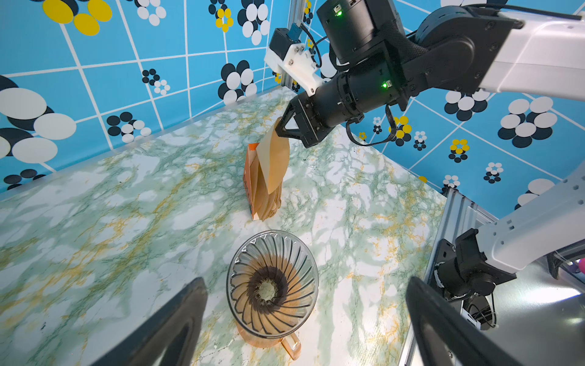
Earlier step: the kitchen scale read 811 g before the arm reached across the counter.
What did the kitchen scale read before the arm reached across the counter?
811 g
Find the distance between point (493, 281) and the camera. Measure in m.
approx. 0.353m
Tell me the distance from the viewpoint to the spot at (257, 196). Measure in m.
approx. 0.450m
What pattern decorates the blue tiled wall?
The blue tiles have flower-like clusters of dots in white, black and yellow.
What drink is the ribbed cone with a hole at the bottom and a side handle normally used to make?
Coffee
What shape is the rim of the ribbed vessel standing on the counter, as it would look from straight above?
Its rim is round, like a circle.
